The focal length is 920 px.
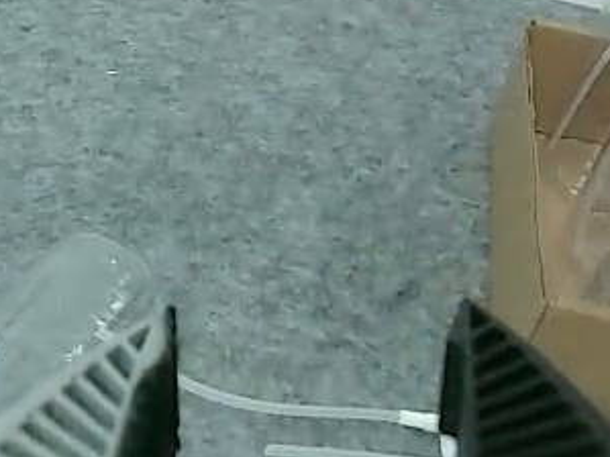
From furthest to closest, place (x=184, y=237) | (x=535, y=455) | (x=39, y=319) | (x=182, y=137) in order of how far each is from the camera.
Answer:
1. (x=182, y=137)
2. (x=184, y=237)
3. (x=39, y=319)
4. (x=535, y=455)

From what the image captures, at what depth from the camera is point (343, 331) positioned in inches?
12.31

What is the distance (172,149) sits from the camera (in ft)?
1.19

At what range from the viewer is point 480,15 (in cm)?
47.1

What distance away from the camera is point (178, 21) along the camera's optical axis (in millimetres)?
425

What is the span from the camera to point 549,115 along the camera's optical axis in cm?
39.2

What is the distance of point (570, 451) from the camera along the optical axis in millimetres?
99

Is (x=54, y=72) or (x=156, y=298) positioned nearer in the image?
(x=156, y=298)

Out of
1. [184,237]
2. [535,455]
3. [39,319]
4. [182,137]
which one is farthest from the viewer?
[182,137]

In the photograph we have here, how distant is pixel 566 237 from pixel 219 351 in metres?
0.15

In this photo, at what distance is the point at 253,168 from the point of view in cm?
36.3

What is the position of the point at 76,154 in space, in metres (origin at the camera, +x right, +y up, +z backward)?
(-0.089, 0.029, -0.354)

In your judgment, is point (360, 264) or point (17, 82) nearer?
point (360, 264)

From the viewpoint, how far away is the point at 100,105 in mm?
376

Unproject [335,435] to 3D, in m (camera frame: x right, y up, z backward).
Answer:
(0.009, -0.063, -0.283)

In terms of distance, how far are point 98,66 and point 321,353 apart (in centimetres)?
17.1

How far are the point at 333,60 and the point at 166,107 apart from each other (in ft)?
0.29

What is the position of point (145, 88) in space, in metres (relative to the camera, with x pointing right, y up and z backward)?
(-0.068, 0.060, -0.387)

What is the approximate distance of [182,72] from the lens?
0.40 meters

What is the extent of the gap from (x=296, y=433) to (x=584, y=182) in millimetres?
152

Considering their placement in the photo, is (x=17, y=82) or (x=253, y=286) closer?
(x=253, y=286)

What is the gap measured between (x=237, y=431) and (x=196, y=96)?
162 mm

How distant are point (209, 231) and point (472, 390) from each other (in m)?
0.23
